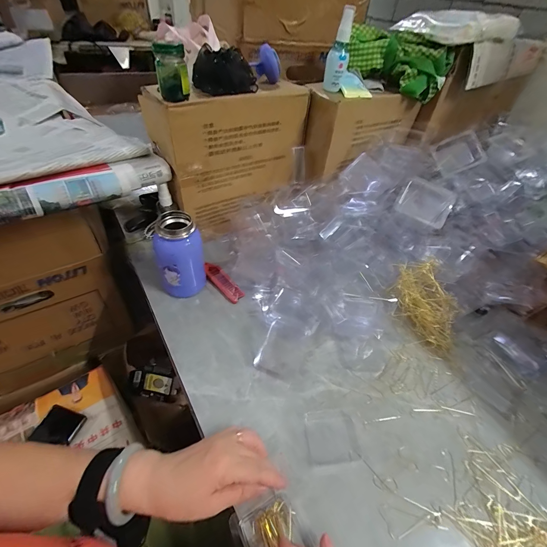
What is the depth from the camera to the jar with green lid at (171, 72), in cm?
39.5
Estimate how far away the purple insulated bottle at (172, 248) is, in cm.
46.6
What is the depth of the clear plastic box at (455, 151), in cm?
57.2
